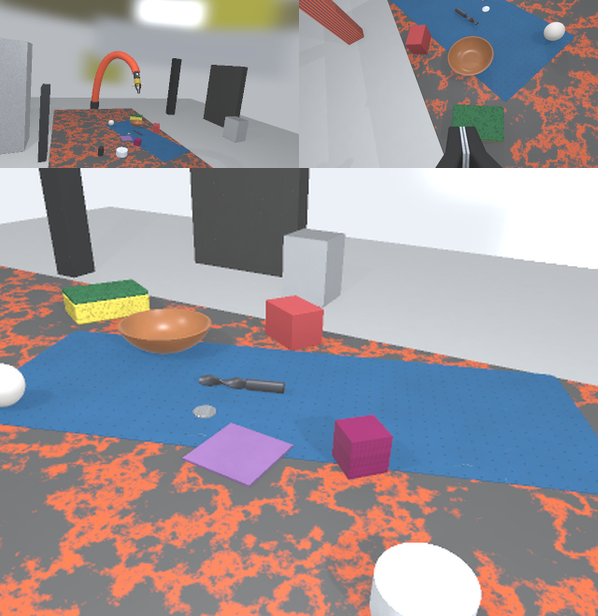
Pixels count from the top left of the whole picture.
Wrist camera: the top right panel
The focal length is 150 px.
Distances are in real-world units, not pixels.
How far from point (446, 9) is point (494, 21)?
0.158 metres

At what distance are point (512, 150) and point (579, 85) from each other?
0.623ft

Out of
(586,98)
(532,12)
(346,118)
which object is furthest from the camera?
(346,118)

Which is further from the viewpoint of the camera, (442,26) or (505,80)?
(442,26)

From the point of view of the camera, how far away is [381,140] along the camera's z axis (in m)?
1.152

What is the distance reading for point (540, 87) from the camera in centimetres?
32.7

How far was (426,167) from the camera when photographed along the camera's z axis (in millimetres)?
1007

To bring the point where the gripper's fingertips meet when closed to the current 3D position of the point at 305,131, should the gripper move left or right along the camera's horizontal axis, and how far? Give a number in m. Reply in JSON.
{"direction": "left", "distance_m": 1.262}

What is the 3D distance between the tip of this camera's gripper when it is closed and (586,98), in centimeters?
31.5

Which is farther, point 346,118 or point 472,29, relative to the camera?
point 346,118

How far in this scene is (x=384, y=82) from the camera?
53.30 inches

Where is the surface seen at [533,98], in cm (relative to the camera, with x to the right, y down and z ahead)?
(17.7, 2.9, 32.3)

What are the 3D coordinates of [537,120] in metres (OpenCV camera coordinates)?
(0.176, 0.073, 0.306)

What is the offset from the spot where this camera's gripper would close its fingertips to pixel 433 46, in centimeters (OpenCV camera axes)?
(-5.4, -15.0, 32.1)

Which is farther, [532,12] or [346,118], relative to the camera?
[346,118]

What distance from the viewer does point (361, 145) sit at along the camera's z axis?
1.178 m

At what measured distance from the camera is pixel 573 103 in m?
0.302

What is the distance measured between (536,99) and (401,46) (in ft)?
4.487

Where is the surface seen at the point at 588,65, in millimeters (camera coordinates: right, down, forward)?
(291, -39, 322)

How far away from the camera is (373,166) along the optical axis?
3.583 feet

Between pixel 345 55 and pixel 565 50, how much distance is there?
6.079 feet

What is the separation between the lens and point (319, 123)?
53.29 inches

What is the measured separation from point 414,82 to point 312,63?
128.9 cm

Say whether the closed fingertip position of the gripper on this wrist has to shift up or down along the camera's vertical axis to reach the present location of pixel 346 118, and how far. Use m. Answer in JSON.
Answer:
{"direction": "down", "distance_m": 0.248}

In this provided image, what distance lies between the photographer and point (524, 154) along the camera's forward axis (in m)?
0.290

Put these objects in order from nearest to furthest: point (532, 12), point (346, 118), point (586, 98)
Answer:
point (586, 98) < point (532, 12) < point (346, 118)

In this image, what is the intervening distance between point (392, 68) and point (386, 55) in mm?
174
